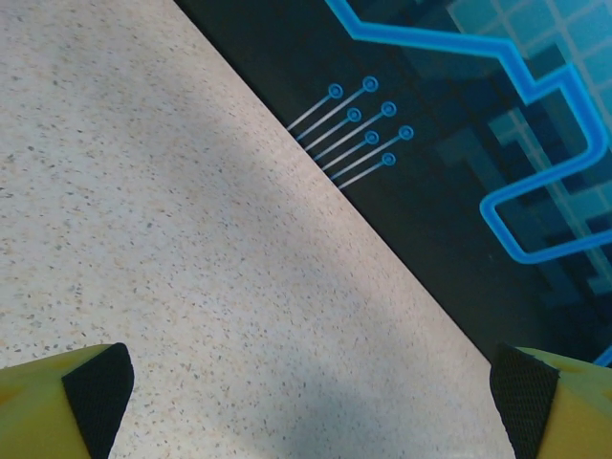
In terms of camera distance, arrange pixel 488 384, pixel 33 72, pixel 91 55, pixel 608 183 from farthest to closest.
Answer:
pixel 488 384 → pixel 608 183 → pixel 91 55 → pixel 33 72

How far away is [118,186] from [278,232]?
0.172m

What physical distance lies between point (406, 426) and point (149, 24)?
54.9cm

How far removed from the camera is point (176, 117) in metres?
0.375

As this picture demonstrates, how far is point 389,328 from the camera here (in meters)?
0.499

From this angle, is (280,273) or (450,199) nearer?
(280,273)

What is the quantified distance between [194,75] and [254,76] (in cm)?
8.5

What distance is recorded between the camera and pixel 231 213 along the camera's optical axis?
38.1cm

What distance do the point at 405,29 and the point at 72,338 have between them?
40.8 centimetres

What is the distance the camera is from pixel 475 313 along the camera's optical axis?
2.012ft

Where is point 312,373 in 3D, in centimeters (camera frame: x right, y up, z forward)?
(0.6, -14.7, 37.9)

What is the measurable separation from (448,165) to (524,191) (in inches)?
3.85

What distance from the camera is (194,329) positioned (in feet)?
1.011

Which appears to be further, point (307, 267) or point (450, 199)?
point (450, 199)

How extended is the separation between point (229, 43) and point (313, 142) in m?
0.160

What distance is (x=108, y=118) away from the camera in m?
0.322

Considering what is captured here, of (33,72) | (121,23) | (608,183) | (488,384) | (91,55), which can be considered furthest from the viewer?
(488,384)

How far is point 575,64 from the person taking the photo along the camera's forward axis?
359mm

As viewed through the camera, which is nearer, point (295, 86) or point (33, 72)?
point (33, 72)

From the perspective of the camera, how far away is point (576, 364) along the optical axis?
0.250ft

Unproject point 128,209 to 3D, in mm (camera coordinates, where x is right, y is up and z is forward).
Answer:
(-146, 16, 306)

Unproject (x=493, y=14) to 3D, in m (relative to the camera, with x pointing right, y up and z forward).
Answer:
(0.181, 0.206, 0.354)

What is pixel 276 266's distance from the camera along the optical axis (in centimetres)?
39.8
